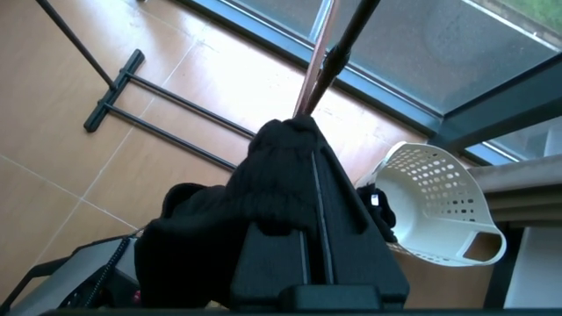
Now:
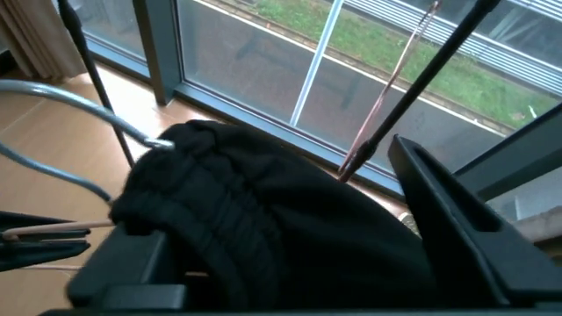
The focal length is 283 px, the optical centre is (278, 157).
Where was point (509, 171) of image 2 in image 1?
[550, 98]
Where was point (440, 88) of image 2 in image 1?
out of view
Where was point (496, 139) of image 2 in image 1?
[546, 54]
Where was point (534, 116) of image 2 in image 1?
out of view
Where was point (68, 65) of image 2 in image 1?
out of view
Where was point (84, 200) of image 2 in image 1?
[63, 108]
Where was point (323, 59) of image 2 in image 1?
out of view
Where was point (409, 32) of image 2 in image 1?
out of view
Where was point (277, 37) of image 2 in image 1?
out of view
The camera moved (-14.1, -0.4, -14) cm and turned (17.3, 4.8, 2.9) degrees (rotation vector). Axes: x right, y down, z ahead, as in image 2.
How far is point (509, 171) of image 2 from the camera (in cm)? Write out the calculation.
Match in image 1: (550, 98)
Lens distortion: too large to triangulate
Depth by eye ≈ 103.7 cm
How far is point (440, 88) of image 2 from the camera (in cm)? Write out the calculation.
Match in image 1: out of view, so can't triangulate
Depth by eye ≈ 102.9 cm
